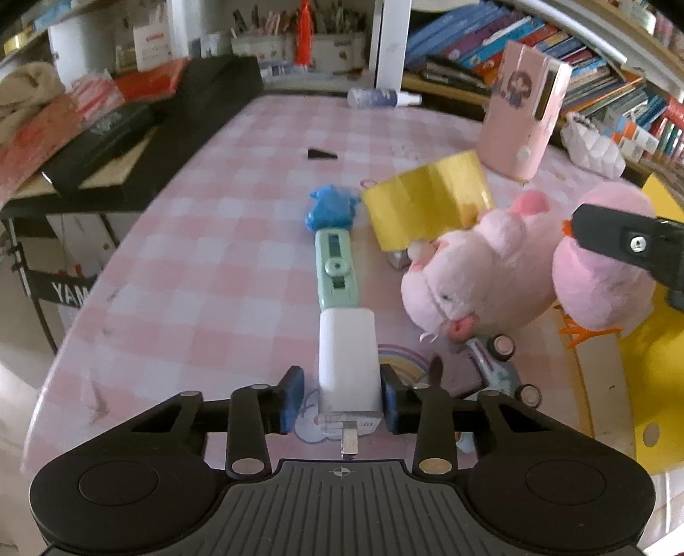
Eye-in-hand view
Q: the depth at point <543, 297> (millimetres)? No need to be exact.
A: about 156 millimeters
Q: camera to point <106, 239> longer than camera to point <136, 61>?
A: yes
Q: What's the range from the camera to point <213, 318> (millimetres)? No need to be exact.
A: about 192 millimeters
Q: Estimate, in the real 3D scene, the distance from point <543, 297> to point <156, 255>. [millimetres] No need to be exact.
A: about 272 millimeters
